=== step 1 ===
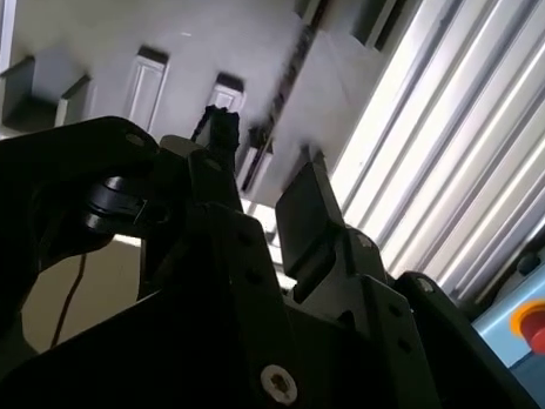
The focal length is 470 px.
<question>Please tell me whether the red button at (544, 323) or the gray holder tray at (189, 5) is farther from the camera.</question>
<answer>The red button is deeper.</answer>
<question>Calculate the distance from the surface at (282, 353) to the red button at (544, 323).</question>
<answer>I get 12.3 inches.</answer>
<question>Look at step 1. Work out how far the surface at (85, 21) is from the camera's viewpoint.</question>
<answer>Somewhere near 9.7 inches.</answer>
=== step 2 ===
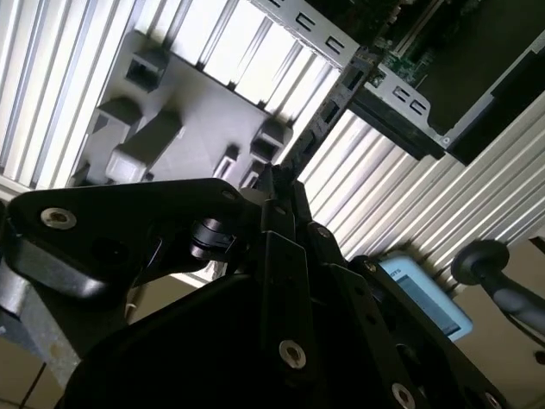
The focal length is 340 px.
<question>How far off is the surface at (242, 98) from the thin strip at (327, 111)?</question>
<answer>Around 9.9 inches, point to point.</answer>
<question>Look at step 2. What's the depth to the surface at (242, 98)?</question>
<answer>I'd estimate 15.1 inches.</answer>
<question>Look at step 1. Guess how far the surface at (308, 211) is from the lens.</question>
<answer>That's 5.3 inches.</answer>
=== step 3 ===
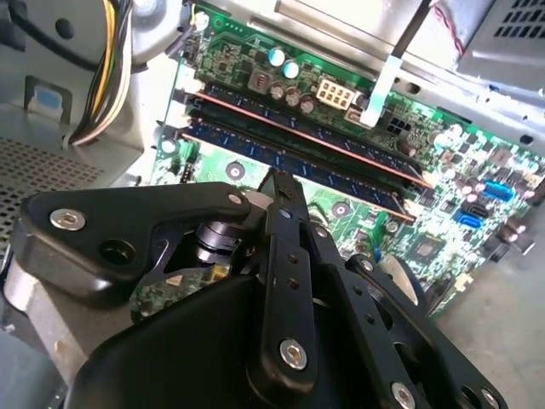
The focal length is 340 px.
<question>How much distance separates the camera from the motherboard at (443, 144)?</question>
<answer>Around 7.8 inches.</answer>
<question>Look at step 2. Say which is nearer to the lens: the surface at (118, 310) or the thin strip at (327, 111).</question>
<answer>The surface at (118, 310), I think.</answer>
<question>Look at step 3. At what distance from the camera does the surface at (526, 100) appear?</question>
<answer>It's about 6.2 inches away.</answer>
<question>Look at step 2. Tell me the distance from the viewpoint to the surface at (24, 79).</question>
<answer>Depth: 14.7 inches.</answer>
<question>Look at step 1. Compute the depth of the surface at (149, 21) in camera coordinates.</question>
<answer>Around 9.8 inches.</answer>
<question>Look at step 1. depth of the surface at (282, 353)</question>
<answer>About 2.7 inches.</answer>
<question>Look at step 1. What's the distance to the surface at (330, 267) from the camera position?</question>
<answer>Maybe 4.6 inches.</answer>
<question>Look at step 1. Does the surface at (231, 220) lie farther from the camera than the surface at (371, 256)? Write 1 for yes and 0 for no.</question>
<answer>0</answer>
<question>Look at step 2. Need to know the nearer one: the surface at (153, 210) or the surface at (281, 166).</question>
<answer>That's the surface at (153, 210).</answer>
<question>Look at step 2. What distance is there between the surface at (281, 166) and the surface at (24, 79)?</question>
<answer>Roughly 14.7 inches.</answer>
